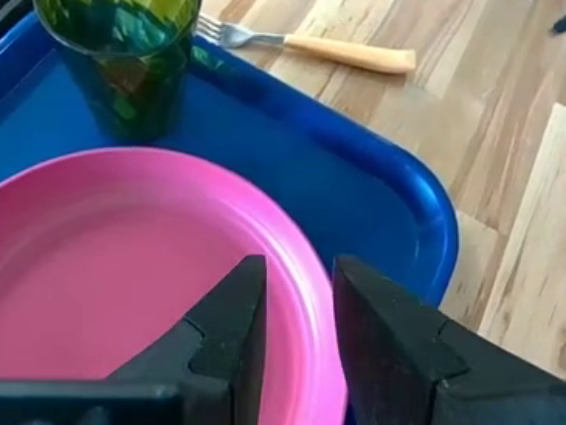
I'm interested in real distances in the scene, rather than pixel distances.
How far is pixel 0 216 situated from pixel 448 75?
36.1 cm

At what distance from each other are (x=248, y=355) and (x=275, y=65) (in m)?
0.362

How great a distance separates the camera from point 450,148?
1.330 feet

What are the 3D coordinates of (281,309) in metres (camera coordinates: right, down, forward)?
(-0.001, 0.060, 0.314)

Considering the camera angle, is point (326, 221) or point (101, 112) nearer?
point (101, 112)

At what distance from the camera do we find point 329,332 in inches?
11.72

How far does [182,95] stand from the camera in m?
0.345

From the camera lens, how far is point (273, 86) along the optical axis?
371mm

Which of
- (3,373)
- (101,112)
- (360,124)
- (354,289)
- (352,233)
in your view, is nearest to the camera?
(354,289)

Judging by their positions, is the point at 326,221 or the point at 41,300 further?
the point at 326,221

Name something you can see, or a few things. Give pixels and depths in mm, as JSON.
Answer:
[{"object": "green cup", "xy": [120, 16], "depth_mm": 326}]

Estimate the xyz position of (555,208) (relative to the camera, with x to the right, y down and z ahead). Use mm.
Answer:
(213, -3, 401)

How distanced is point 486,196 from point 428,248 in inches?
3.03

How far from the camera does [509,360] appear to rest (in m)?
0.066

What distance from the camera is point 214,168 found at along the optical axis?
31.8 cm

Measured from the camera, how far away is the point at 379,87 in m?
0.414

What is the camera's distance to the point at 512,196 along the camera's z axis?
1.308ft

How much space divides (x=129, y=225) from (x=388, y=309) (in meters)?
0.269
